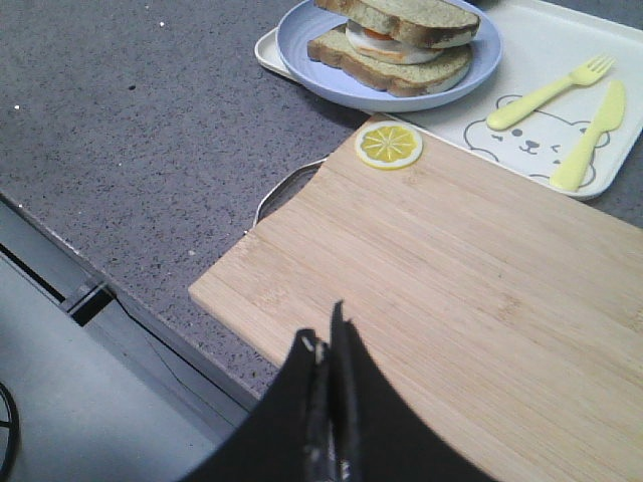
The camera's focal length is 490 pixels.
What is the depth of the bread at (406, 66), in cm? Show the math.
Actual size ≈ 15.6 cm
Edges: (308, 49), (463, 76)
Size in pixels = √((463 − 308)² + (76 − 49)²) = 157 px
Depth = focal length × actual size / size in pixels = 490 × 15.6 / 157 = 48.7 cm
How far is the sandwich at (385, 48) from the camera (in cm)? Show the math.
Actual size ≈ 16.0 cm
Edges: (307, 48), (470, 48)
Size in pixels = 470 − 307 = 163 px
Depth = focal length × actual size / size in pixels = 490 × 16.0 / 163 = 48.1 cm
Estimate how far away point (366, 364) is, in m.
0.093
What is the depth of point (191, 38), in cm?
58.1
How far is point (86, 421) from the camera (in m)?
1.228
